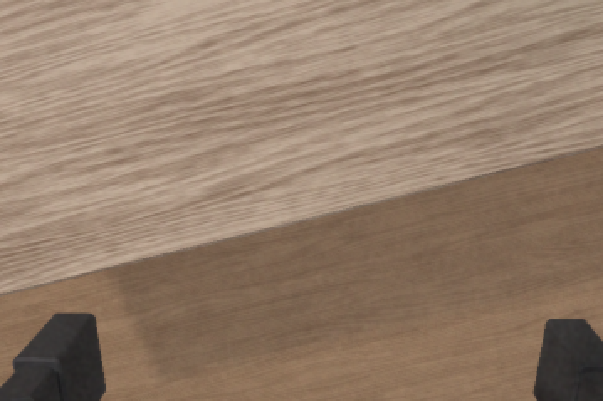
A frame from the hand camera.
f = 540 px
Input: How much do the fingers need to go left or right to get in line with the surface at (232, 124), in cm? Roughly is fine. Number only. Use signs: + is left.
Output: 3
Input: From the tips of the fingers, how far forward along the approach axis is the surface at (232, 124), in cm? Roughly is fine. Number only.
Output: 10
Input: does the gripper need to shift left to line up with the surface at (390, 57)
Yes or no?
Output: no
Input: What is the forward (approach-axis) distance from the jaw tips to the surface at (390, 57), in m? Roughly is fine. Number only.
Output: 0.10
